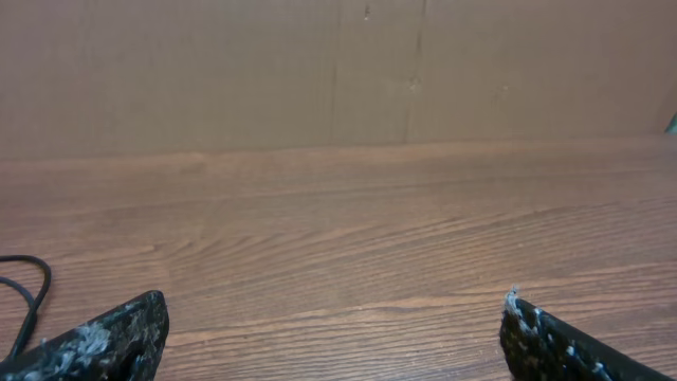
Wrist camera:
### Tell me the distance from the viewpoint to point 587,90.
Roughly 71.9 cm.

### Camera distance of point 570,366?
Roughly 6.8 cm.

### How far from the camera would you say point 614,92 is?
Roughly 73.5 cm.

